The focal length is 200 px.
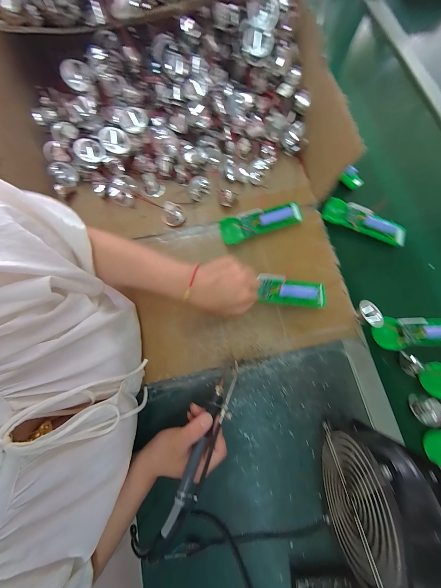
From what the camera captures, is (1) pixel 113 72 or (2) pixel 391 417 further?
(1) pixel 113 72

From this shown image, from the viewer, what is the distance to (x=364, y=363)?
347 millimetres

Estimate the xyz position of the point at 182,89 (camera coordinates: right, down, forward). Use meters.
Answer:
(-0.066, -0.356, 0.354)

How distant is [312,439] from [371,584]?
135mm

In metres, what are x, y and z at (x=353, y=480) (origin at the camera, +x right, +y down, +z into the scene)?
(0.158, 0.222, 0.243)

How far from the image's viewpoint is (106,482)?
0.222 meters

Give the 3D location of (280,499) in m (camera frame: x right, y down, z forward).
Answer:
(0.088, 0.304, 0.301)

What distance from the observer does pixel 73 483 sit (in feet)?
0.629

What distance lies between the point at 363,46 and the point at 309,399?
1.321 meters

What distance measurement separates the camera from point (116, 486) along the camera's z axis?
0.762ft

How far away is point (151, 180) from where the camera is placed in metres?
0.385

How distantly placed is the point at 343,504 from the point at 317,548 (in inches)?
3.70

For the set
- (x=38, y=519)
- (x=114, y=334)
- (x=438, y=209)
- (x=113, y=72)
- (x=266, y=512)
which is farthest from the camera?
(x=438, y=209)

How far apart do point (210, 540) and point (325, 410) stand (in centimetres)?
24.4

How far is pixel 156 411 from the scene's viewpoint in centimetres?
32.6

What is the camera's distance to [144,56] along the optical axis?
368 millimetres

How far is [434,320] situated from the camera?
34.9cm

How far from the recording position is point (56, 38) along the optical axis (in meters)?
0.362

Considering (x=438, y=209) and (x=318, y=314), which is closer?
(x=318, y=314)

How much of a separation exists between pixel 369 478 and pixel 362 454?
0.021 meters

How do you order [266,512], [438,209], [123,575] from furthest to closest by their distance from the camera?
1. [123,575]
2. [438,209]
3. [266,512]

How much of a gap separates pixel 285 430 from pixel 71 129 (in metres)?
0.615

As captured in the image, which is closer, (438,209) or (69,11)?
(69,11)
